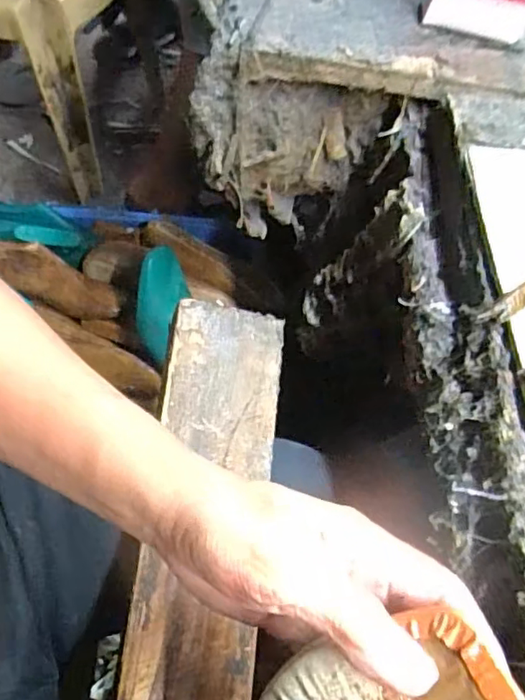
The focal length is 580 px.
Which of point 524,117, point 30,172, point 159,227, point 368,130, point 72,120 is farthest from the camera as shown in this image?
point 30,172

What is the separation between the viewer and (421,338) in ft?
1.292

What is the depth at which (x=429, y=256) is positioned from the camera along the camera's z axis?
16.55 inches

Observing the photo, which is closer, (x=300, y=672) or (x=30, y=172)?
(x=300, y=672)

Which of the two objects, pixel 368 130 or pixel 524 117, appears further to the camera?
pixel 368 130

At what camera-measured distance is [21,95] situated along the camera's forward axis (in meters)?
1.292

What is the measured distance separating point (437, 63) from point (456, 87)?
24mm

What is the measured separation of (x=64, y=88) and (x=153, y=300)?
0.563m

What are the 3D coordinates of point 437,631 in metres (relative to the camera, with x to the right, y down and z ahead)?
(0.067, 0.110, 0.231)

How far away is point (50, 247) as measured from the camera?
0.757 m

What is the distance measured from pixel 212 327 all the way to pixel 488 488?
22.6 cm

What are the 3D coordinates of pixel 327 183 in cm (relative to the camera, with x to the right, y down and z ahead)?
(5.6, -15.3, 55.2)

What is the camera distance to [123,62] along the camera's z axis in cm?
135.7

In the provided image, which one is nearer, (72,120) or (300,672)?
(300,672)

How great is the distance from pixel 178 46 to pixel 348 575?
4.590ft

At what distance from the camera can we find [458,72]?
17.87 inches

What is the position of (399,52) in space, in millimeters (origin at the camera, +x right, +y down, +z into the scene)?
(98, -220, 452)

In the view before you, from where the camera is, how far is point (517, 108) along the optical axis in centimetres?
44.4

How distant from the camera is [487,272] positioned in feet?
1.229

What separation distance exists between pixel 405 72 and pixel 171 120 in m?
0.922

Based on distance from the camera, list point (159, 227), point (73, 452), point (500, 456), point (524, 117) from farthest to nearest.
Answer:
point (159, 227), point (524, 117), point (500, 456), point (73, 452)

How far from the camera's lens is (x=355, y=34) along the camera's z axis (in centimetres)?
45.4

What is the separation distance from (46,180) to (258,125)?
87.6 centimetres
